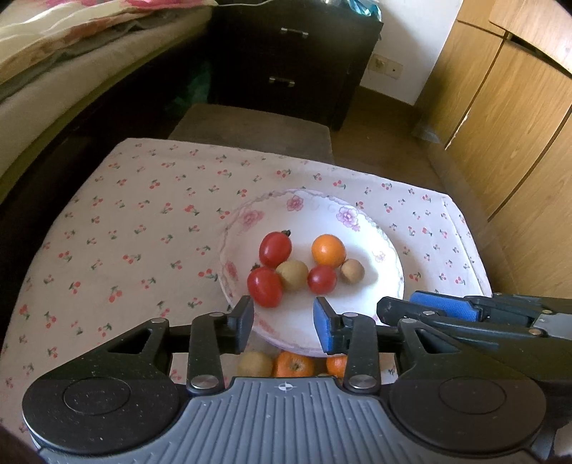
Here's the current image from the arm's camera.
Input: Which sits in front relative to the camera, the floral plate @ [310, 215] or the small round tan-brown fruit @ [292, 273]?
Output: the small round tan-brown fruit
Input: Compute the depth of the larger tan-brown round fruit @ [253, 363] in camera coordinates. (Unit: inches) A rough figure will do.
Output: about 7 inches
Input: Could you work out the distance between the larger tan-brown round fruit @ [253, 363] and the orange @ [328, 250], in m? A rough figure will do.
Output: about 0.13 meters
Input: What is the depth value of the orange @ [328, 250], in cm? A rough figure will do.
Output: about 26 centimeters
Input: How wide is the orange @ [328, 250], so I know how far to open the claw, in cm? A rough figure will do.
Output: about 4 centimeters
